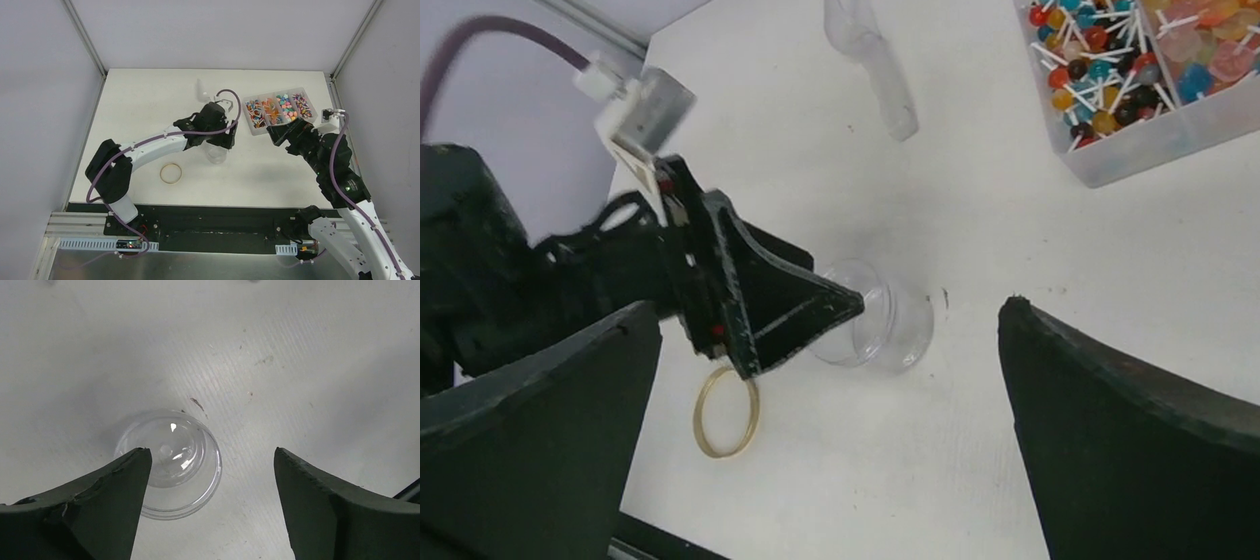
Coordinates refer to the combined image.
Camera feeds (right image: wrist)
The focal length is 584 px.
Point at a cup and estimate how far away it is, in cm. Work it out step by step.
Location: (886, 324)
Endpoints: (867, 364), (880, 269)
Apparent span = sqrt((880 - 867)^2 + (364 - 269)^2) = 96 px
Physical span: about 6.9 cm
Depth = focal length * physical span / apparent span = 584 * 6.9 / 96 = 42.0 cm
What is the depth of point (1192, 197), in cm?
35.3
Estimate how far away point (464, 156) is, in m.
0.250
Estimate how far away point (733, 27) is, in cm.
80.4
